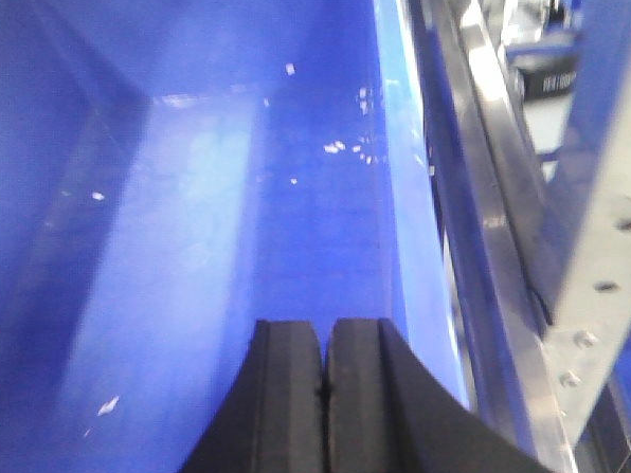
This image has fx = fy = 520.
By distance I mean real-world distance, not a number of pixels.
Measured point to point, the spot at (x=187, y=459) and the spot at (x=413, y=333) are 0.132 metres apart.
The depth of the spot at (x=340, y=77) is 0.550 metres.
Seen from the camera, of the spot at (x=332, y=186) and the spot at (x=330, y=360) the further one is the spot at (x=332, y=186).
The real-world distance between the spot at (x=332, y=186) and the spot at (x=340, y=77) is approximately 0.147 metres.
